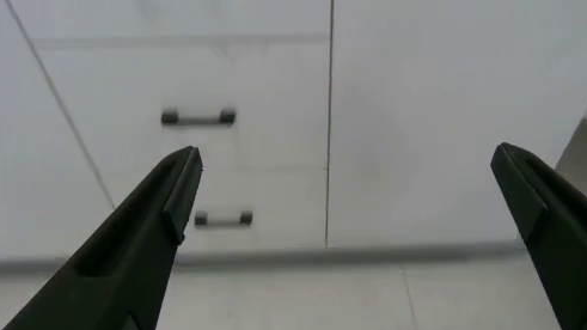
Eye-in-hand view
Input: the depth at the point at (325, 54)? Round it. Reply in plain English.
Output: Its depth is about 0.52 metres.
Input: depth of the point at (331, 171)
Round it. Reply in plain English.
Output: That's 0.65 metres.
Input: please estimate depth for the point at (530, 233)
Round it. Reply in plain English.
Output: I'd say 0.10 metres.
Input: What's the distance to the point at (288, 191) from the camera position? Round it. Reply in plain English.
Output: The depth is 0.68 metres.
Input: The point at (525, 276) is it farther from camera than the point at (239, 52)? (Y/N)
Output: Y.
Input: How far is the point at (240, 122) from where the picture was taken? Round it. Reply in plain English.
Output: It's about 0.59 metres away.
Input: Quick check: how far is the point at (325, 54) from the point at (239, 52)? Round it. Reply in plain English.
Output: I'd say 0.11 metres.
